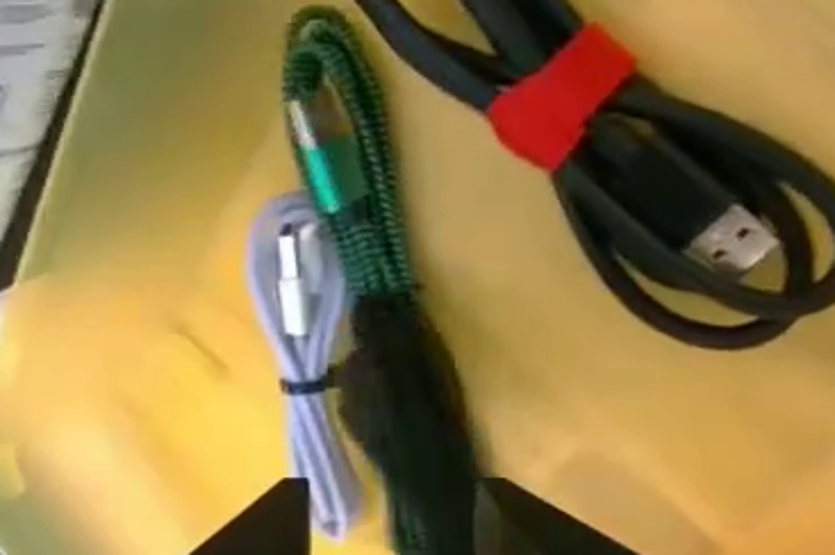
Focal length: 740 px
<question>Please say whether the translucent yellow plastic bin seen at (820, 469) lies to the right of the robot's hand. Yes or no?</question>
<answer>yes</answer>
<question>Along the gripper's forward direction, how far do the fingertips have left to the translucent yellow plastic bin seen at (820, 469)?</question>
<answer>5.1 centimetres</answer>
